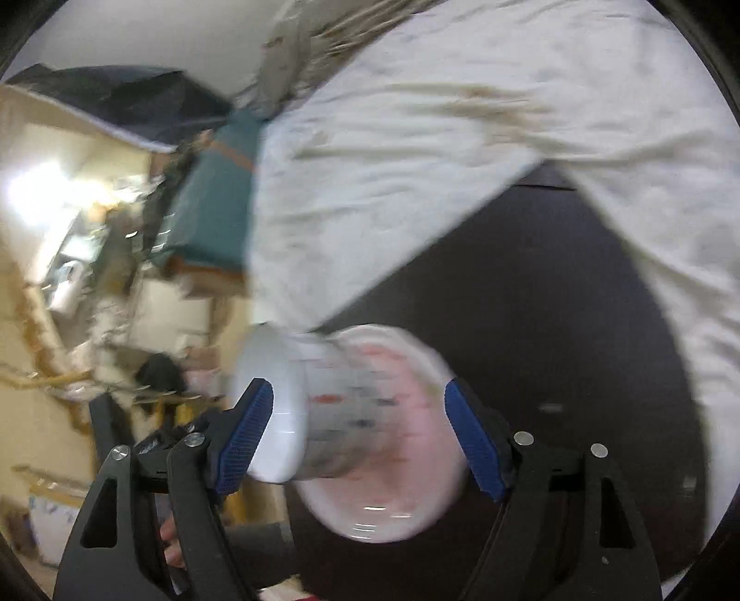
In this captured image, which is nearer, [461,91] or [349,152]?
[461,91]

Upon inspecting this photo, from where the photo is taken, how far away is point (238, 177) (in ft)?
2.363

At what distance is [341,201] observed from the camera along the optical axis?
16.49 inches

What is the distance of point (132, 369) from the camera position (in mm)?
1912

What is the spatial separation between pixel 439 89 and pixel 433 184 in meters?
0.166

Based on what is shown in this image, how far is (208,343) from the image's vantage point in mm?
2335

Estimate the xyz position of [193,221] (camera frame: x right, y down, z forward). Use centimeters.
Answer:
(-36.4, -19.1, 53.1)

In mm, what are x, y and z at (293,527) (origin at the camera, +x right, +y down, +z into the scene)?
(-95, 319, 315)

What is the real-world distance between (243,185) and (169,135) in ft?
1.468

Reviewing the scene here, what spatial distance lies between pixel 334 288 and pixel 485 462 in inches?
12.87

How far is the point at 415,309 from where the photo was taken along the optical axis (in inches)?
10.84

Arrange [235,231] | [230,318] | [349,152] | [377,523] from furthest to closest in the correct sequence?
1. [230,318]
2. [235,231]
3. [349,152]
4. [377,523]

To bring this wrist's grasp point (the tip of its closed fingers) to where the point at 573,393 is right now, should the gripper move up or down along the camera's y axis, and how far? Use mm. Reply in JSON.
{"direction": "down", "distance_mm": 23}

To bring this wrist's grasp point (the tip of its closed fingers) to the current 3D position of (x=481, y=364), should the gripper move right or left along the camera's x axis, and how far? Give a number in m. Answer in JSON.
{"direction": "right", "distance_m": 0.097}

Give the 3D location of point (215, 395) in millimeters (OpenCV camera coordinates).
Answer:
(-875, 536, 1529)

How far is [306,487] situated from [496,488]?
0.824ft

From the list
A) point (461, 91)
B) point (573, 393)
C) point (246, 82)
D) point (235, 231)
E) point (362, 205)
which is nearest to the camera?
point (573, 393)

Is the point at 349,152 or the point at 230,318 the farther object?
the point at 230,318

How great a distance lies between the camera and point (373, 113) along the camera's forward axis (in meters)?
0.412

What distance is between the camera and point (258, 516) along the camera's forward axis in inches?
46.60

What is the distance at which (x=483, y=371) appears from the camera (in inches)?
8.18

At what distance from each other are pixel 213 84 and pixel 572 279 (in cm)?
163.9

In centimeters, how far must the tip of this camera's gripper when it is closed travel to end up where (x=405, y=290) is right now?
17.8

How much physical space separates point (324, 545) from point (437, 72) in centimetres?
67.5

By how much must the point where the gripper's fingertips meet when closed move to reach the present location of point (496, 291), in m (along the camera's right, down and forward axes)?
(0.113, -0.050, 0.087)

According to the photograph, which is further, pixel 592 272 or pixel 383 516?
pixel 383 516

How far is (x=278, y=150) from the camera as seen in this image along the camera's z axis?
741 millimetres
